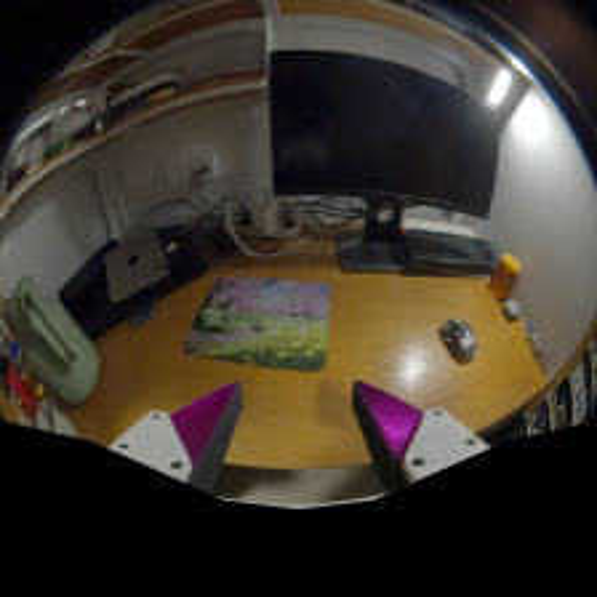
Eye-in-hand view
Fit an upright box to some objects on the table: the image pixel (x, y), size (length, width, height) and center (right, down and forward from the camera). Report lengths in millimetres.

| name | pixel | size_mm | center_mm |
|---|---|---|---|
| computer mouse | [459, 339] | [96, 54, 34] | [322, 82, 378] |

